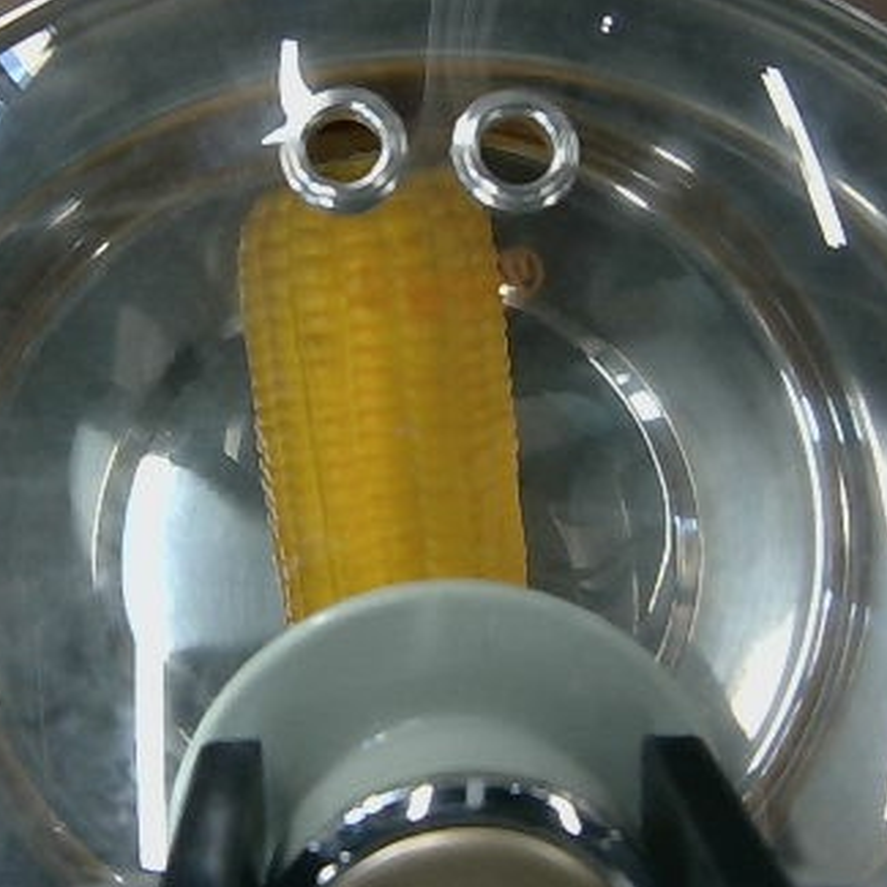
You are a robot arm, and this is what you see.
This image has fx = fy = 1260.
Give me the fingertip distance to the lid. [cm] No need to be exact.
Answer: ~13cm
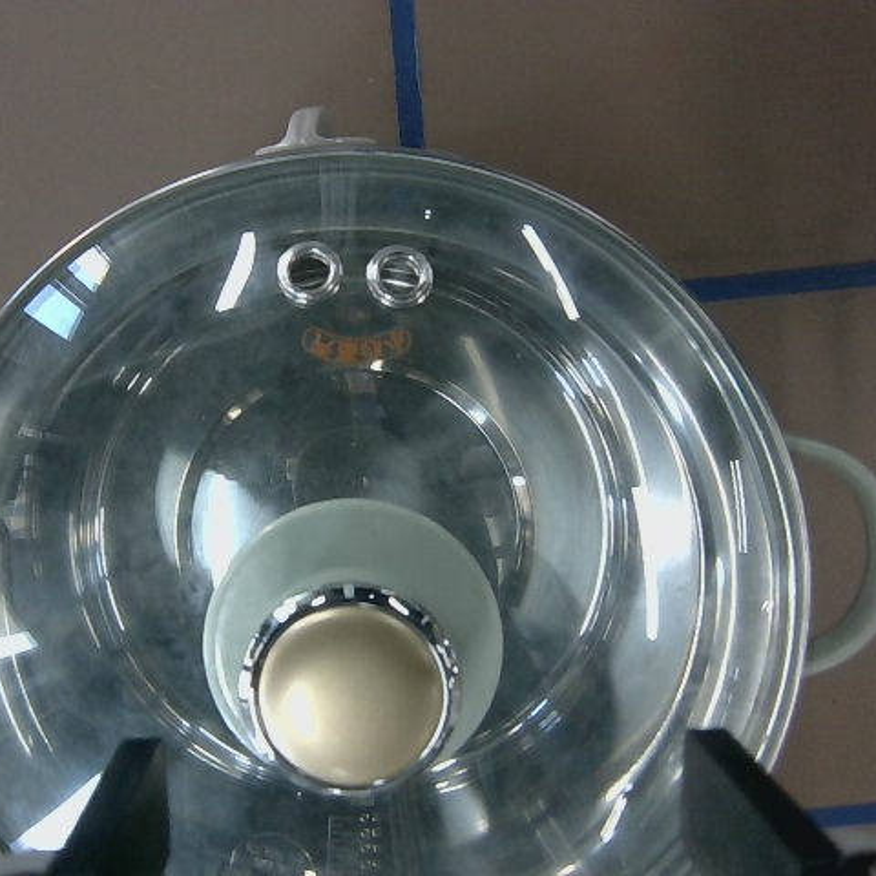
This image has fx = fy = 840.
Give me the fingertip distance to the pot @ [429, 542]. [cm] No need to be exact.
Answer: ~5cm
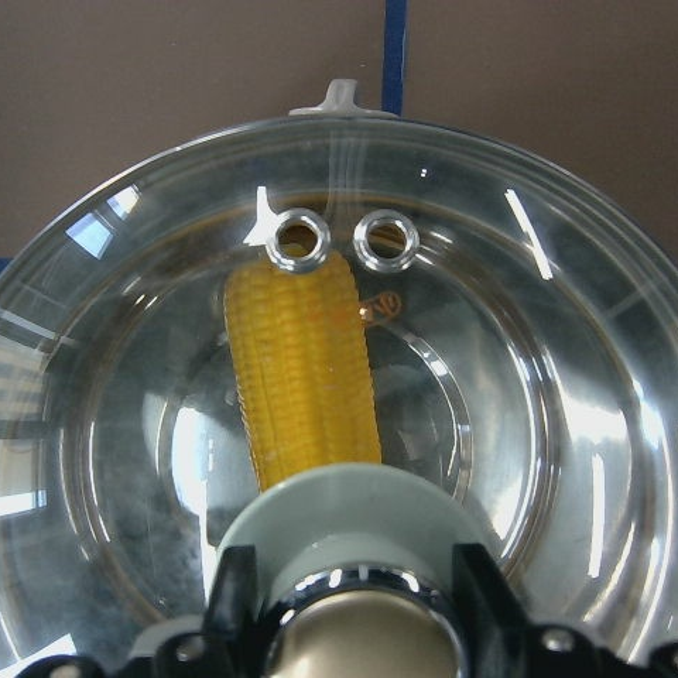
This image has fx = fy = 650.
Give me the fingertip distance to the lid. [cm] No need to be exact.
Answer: ~13cm
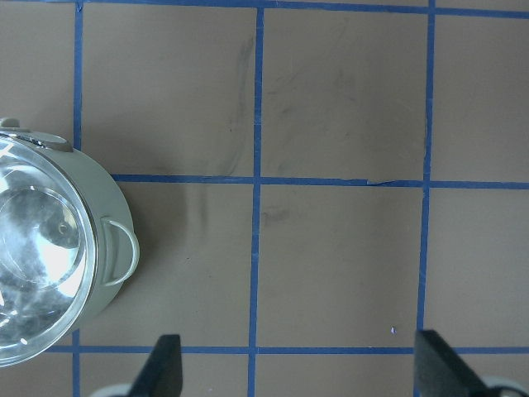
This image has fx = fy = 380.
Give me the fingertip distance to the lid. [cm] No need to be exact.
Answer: ~42cm
